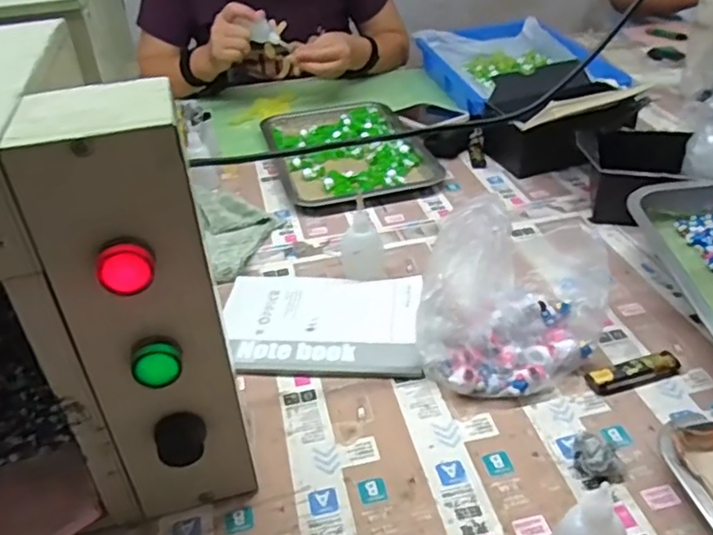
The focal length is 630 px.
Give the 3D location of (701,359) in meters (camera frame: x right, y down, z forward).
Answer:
(0.295, 0.079, 0.541)

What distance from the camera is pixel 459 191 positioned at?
0.807 metres

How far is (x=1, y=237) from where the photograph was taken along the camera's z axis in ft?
1.016

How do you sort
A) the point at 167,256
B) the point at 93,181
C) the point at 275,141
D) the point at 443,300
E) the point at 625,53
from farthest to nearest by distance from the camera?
the point at 625,53, the point at 275,141, the point at 443,300, the point at 167,256, the point at 93,181

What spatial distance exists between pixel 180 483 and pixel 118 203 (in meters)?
0.213

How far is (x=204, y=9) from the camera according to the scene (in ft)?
3.595

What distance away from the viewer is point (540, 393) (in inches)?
20.43

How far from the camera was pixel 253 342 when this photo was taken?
0.576 meters

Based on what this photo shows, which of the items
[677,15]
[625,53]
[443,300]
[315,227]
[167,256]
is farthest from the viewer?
[677,15]

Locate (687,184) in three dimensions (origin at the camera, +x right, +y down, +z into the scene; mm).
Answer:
(345, -87, 660)

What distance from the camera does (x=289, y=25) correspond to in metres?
1.109

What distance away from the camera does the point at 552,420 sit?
19.60 inches

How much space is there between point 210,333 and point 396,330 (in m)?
0.243

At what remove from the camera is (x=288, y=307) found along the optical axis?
618 mm

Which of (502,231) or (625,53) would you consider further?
(625,53)

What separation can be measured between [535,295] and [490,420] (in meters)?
0.141

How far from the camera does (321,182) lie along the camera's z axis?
0.827 metres

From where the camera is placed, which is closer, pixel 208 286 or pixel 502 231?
pixel 208 286

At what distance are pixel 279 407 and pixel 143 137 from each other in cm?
28.5

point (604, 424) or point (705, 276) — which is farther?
point (705, 276)

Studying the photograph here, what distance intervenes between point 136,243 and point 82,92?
0.096 meters

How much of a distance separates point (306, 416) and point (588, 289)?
26.1 centimetres

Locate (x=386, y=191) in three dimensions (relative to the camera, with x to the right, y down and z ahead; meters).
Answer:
(0.038, -0.097, 0.811)
